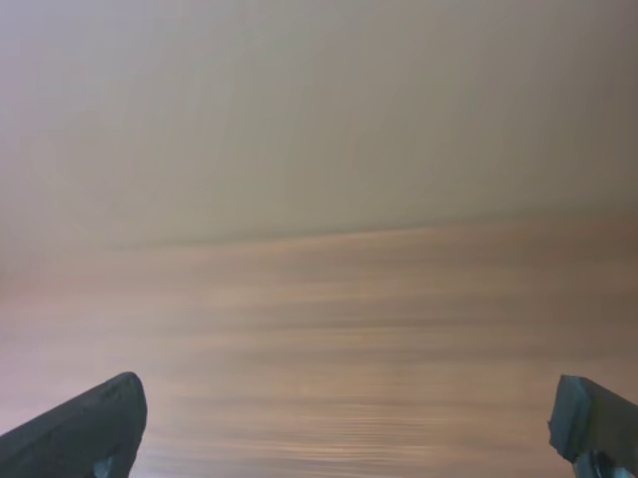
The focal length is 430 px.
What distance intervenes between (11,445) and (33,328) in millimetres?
624

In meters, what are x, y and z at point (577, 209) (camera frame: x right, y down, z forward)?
(0.355, -0.041, 0.560)

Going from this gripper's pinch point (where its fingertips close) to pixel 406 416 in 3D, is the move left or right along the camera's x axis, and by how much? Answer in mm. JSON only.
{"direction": "right", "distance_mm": 58}

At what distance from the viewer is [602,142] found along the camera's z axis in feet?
1.724

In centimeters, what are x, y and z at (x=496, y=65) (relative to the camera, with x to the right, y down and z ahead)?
(22.0, -21.5, 51.5)

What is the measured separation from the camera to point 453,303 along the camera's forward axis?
1.421ft

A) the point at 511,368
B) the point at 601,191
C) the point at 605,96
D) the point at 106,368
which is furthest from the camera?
the point at 601,191

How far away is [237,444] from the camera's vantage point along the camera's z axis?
1.099 ft

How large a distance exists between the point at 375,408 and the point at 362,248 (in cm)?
28.5

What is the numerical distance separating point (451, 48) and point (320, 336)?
37.9 centimetres

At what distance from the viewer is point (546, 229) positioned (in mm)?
530

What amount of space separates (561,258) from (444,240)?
0.145 m

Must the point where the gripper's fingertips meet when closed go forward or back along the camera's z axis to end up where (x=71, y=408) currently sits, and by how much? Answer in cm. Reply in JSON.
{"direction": "back", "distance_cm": 1.8}

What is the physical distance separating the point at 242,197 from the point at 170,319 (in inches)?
8.72

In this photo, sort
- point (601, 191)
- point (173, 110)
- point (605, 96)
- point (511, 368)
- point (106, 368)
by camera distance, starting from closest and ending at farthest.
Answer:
point (511, 368) → point (106, 368) → point (605, 96) → point (601, 191) → point (173, 110)

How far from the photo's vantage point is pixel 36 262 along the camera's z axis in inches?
32.19

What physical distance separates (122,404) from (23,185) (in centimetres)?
80.6

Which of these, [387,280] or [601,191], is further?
[601,191]

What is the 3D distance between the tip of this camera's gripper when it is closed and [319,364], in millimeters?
311

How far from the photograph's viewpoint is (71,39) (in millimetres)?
618

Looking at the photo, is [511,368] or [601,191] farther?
[601,191]

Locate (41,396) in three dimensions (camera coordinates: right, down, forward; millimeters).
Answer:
(-272, 156, 448)

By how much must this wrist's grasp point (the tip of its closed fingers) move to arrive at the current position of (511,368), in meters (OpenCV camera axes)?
(0.147, 0.070, 0.241)

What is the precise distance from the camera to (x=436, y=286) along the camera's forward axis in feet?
1.536

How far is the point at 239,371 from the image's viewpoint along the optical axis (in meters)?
0.414

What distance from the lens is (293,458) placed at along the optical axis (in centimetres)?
31.0
